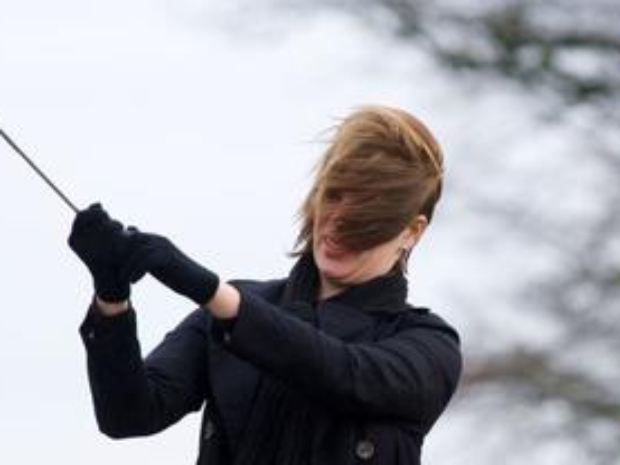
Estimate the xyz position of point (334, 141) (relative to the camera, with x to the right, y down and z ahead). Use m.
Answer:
(0.04, -0.16, 4.26)

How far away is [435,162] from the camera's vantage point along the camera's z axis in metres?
4.30

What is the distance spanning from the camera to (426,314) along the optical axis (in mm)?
4397

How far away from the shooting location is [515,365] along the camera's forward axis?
24479 millimetres

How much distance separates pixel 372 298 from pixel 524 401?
67.1ft

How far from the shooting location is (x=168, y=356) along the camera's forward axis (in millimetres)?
4307

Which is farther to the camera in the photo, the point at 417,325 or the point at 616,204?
the point at 616,204

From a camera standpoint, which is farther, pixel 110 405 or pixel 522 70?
pixel 522 70

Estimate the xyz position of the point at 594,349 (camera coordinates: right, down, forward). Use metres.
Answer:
(2.93, 1.21, 24.35)

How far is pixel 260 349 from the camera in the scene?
13.1 ft

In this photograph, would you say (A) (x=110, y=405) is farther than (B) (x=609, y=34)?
No

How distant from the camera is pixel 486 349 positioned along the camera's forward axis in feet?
81.5

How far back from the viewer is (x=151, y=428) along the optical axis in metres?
4.20

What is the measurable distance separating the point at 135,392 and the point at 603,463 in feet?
68.9

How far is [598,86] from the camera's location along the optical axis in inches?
936

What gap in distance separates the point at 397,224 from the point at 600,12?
19304mm

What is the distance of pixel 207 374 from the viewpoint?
14.1 feet

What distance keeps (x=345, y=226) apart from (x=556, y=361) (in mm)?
20388

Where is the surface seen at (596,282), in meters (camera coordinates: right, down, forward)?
(2.92, 0.52, 24.11)

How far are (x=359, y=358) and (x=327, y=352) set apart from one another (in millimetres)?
88

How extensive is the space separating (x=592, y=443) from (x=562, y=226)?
2.29m
